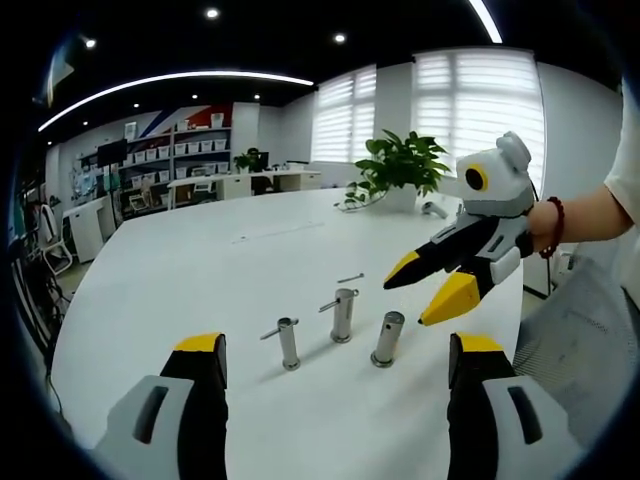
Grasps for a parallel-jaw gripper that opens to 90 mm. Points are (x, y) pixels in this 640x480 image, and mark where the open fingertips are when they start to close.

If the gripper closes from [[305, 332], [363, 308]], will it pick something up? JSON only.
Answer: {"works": true}

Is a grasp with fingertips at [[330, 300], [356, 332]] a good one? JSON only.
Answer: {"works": true}

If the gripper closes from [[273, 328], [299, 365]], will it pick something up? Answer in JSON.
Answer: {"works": true}

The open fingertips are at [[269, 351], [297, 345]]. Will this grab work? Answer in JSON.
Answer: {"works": false, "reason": "too_narrow"}

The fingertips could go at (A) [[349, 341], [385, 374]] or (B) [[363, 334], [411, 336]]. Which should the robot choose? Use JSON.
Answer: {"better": "B", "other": "misses"}

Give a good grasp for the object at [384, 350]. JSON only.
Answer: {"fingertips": [[378, 324], [399, 354]]}

